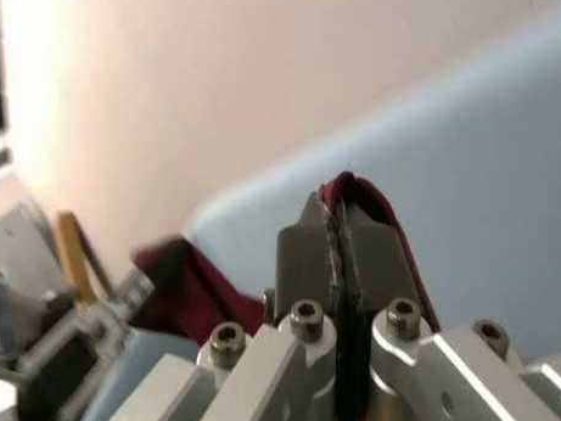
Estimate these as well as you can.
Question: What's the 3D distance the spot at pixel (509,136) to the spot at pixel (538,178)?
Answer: 55 millimetres.

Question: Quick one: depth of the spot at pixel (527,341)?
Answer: 599 millimetres.

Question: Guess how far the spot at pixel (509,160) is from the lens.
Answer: 536 millimetres.

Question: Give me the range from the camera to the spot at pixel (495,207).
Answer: 571 millimetres.

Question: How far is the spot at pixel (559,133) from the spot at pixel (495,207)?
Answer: 118 millimetres.

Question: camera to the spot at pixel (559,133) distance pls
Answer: 480 millimetres.

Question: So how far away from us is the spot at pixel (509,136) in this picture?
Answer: 529 millimetres.

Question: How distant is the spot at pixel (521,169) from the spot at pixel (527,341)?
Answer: 215 millimetres.

